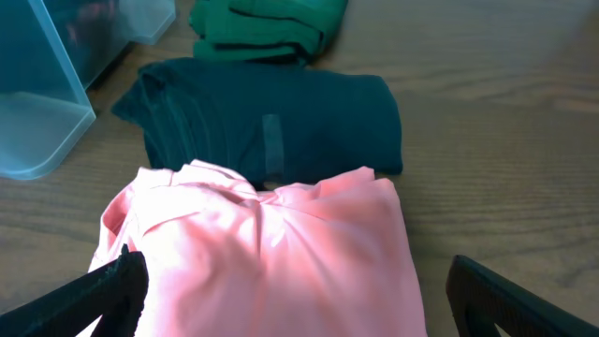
Which direction and how far sideways to align the fingertips with the pink garment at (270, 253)? -> 0.014 metres to the left
Along the approach vector, what's the offset from the TCP to the pink garment? -> about 0.055 metres
